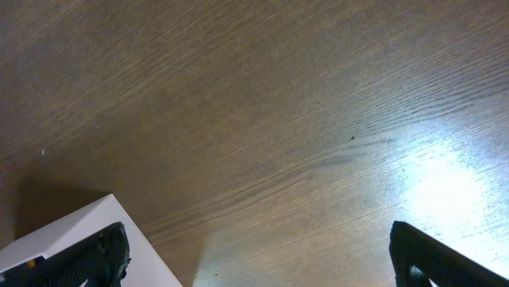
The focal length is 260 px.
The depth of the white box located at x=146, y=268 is 0.327 m.
